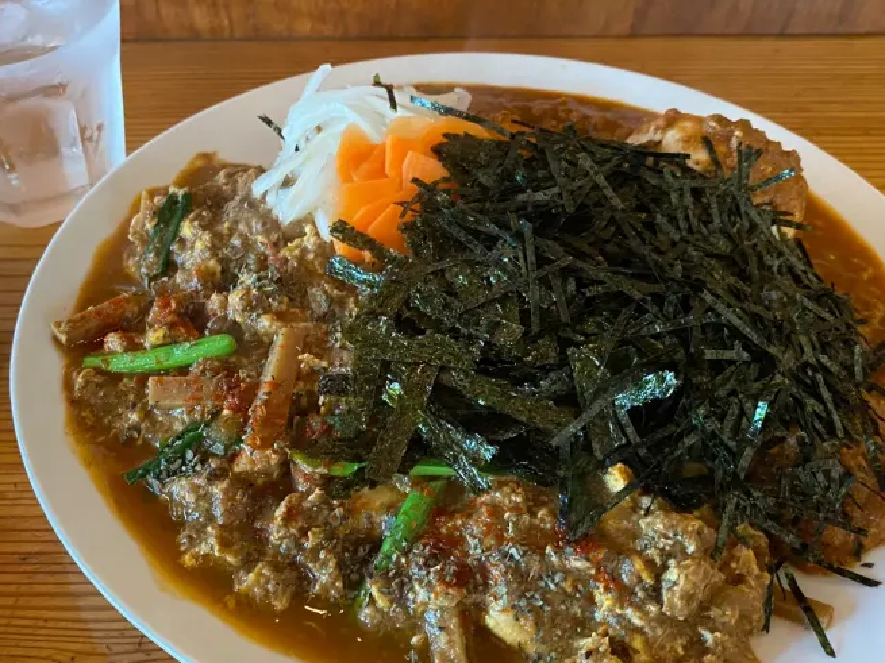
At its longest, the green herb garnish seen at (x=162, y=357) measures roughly 4.5 centimeters.
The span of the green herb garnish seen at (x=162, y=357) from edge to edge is 0.7 centimeters.
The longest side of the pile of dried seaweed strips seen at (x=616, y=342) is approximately 15.4 centimeters.
